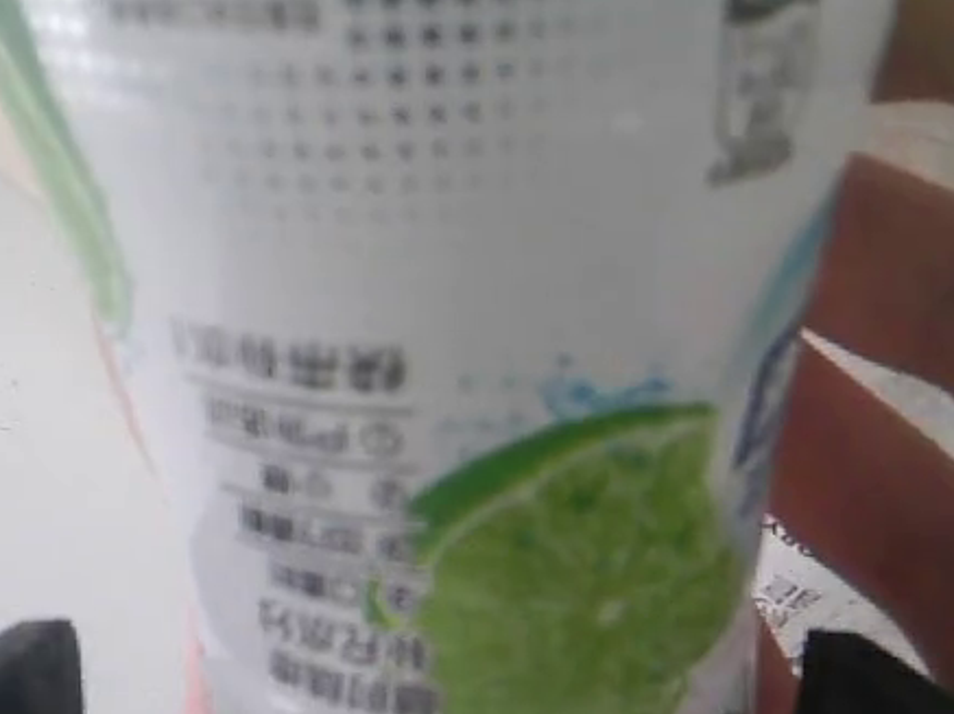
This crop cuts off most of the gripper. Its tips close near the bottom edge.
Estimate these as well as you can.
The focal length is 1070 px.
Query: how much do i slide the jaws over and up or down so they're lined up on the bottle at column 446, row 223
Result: 0.1 centimeters to the left and 6.1 centimeters up
